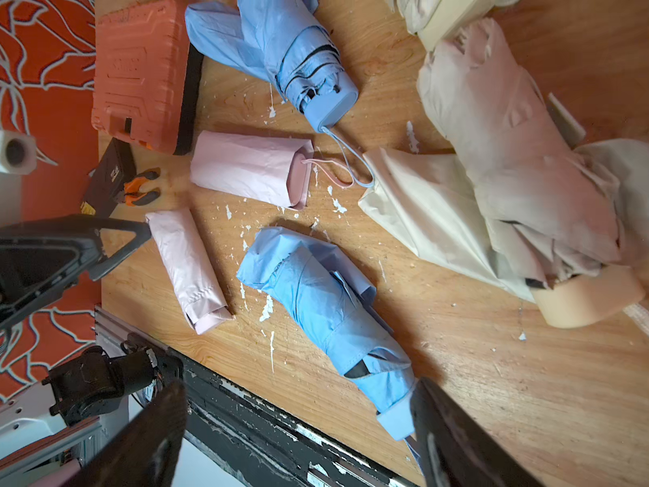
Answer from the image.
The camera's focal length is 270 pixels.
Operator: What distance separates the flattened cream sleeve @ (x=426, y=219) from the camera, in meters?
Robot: 0.222 meters or so.
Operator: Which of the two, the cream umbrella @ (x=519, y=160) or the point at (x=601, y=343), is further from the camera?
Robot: Looks like the point at (x=601, y=343).
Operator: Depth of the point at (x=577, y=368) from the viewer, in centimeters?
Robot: It's 20.3 centimeters away.
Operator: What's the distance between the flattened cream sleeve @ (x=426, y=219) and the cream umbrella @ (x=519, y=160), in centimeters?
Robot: It's about 7.0 centimeters.
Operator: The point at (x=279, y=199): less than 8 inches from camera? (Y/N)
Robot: N
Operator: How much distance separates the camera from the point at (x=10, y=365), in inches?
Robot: Approximately 21.3 inches.
